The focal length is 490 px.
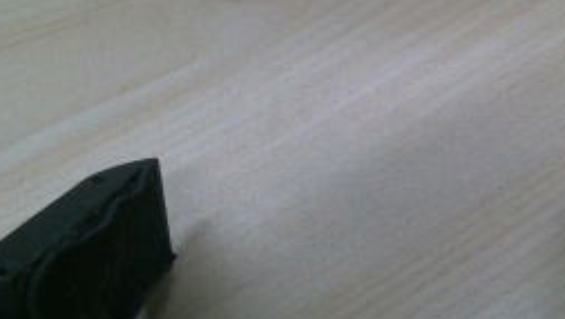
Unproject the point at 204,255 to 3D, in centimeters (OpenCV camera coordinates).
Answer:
(-1.6, 2.0, 10.6)

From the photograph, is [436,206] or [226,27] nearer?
[436,206]

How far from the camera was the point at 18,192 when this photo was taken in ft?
0.389

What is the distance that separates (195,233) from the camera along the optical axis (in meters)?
0.108

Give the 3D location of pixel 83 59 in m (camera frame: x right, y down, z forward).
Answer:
(-0.050, -0.026, 0.133)

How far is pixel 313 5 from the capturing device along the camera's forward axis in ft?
0.427

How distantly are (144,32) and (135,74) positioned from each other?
0.013 metres

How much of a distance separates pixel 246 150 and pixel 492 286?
0.061 m

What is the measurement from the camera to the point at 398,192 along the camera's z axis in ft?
0.343

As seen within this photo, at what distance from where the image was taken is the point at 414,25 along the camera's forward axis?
12.3 cm

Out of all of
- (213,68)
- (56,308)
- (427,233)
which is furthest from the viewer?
(213,68)

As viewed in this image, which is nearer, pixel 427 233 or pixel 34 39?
pixel 427 233

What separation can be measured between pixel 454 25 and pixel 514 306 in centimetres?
7.1

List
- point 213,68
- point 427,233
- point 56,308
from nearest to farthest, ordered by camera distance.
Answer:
1. point 56,308
2. point 427,233
3. point 213,68

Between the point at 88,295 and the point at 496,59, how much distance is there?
10.2cm

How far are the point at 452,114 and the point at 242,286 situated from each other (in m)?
0.061

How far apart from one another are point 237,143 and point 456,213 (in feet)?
0.171

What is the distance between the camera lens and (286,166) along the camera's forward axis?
0.112m

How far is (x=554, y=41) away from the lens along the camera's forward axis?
0.115 metres

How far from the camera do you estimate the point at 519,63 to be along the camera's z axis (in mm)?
114

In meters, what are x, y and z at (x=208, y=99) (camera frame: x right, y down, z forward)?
(-0.017, -0.015, 0.122)

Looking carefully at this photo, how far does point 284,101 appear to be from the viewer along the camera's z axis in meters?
0.119

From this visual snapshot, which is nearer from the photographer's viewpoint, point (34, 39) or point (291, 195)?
point (291, 195)
